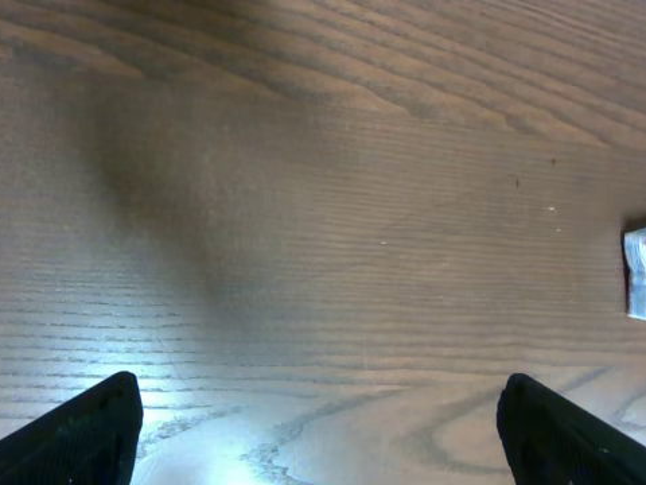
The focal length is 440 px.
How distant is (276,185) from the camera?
25.8 centimetres

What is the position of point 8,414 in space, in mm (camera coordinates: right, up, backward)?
(-158, -86, -215)

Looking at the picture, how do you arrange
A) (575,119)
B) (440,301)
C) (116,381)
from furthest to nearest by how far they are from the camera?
1. (575,119)
2. (440,301)
3. (116,381)

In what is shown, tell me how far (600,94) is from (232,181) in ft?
0.98

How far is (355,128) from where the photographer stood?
0.27 metres

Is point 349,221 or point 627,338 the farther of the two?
point 627,338

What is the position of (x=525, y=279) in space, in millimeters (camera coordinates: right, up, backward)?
(151, -28, -326)

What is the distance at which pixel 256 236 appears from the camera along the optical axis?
0.836 feet

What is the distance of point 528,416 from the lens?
0.274 feet

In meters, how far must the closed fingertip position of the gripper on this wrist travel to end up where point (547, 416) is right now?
0.05

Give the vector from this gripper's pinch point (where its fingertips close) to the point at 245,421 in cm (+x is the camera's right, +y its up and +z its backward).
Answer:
(-4.4, -7.2, -16.3)

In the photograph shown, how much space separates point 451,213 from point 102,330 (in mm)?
227

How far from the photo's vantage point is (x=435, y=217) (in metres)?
0.30

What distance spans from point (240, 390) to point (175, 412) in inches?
1.48

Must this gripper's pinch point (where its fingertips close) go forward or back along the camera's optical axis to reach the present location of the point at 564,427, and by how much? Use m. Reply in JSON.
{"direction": "back", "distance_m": 0.023}

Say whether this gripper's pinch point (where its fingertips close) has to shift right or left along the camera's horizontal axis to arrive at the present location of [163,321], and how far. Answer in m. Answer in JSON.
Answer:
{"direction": "left", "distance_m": 0.085}

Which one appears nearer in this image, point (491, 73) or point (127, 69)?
point (127, 69)

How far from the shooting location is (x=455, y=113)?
11.75 inches

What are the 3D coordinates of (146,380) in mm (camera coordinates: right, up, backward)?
(-97, -76, -237)

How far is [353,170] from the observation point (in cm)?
27.4

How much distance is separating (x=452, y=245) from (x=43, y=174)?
0.814 ft

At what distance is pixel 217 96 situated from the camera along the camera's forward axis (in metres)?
0.24

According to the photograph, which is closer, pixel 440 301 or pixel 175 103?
pixel 175 103

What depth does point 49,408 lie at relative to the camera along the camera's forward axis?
0.726 ft

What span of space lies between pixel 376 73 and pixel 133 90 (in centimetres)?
14.4

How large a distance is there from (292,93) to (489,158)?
14.7 centimetres

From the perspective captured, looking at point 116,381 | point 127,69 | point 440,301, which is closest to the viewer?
point 116,381
